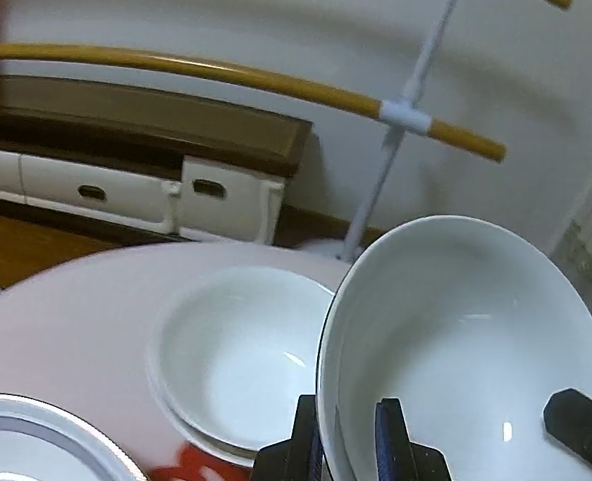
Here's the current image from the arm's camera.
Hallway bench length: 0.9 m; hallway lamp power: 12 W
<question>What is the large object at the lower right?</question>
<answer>A white bowl</answer>
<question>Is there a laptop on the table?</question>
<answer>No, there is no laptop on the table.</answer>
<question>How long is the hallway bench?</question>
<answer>0.9 m</answer>
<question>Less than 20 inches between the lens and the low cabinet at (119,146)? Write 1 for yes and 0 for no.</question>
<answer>0</answer>
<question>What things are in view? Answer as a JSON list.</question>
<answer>["white bowls", "grey-rimmed plate", "pale table", "wooden rail", "white post", "brown-topped furniture", "white drawers", "black gripper fingers", "wall"]</answer>
